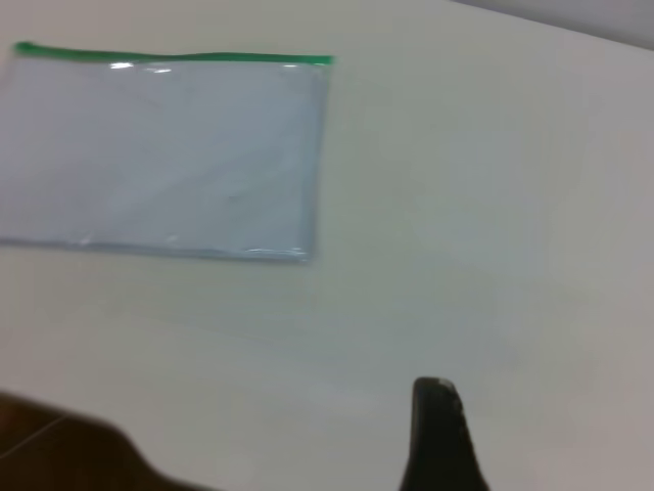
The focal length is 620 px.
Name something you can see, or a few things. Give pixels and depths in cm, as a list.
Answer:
- bag (165, 153): 53.1 cm

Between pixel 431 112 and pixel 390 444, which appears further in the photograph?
pixel 431 112

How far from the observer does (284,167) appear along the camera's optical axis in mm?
531

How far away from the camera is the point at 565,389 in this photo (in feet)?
1.471

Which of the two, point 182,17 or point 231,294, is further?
point 182,17

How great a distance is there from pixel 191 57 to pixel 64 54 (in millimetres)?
116

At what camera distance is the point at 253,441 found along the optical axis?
41.0 centimetres

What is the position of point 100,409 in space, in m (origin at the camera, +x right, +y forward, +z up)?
(-0.145, 0.412, -0.105)

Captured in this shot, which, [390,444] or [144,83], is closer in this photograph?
[390,444]

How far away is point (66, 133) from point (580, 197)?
446mm

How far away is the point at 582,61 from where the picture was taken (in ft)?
2.050

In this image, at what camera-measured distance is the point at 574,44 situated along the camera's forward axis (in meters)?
0.637

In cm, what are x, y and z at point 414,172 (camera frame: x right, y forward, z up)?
(8.0, 53.5, 6.7)

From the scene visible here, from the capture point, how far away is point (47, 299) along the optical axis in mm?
455

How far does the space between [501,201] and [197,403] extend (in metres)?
0.296

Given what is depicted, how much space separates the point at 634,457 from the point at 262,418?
25.6 centimetres

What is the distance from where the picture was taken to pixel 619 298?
49.1 cm

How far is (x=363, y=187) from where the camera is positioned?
52.3 cm
